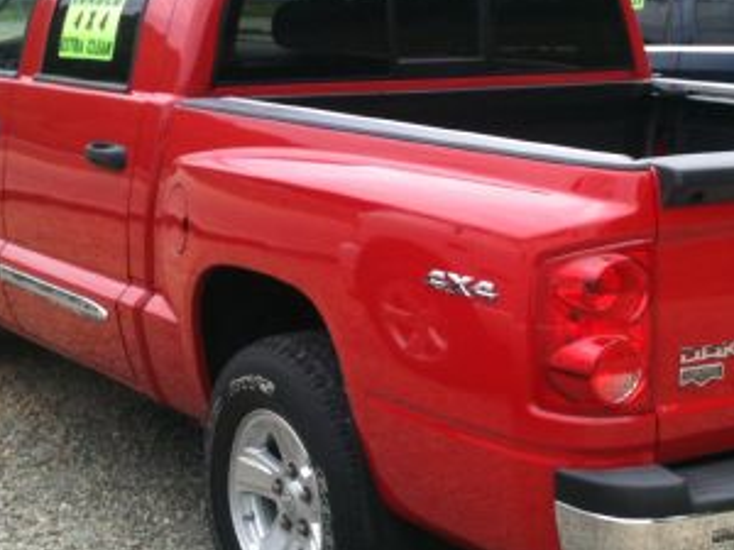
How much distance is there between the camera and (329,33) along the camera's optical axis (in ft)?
14.3

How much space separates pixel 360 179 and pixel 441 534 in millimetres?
774

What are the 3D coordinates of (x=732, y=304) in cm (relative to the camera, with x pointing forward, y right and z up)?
(274, 68, -5)

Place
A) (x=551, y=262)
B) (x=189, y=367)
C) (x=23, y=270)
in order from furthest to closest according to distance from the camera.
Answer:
(x=23, y=270)
(x=189, y=367)
(x=551, y=262)

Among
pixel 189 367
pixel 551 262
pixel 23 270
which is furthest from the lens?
pixel 23 270

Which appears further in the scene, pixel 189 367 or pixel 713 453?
pixel 189 367

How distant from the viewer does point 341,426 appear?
3287 mm

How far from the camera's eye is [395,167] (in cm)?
320

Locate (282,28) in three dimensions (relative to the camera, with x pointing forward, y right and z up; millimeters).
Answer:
(4247, -236, 697)

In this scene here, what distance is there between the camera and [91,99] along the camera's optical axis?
433 cm

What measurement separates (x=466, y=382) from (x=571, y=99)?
210 centimetres

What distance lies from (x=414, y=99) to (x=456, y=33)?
0.27 meters

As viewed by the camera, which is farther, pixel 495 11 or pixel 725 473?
pixel 495 11

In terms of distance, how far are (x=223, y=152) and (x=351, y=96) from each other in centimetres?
78

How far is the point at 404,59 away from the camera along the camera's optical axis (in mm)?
4486

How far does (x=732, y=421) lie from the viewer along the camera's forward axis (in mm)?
2799

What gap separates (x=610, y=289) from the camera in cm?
267

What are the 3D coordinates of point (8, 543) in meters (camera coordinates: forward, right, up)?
(4.32, -1.00, -0.76)

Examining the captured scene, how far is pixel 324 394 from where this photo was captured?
10.9 ft

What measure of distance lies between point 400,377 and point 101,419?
8.62 ft

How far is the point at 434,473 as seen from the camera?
119 inches

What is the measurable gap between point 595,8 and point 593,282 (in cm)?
243

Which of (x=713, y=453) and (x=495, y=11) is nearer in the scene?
(x=713, y=453)
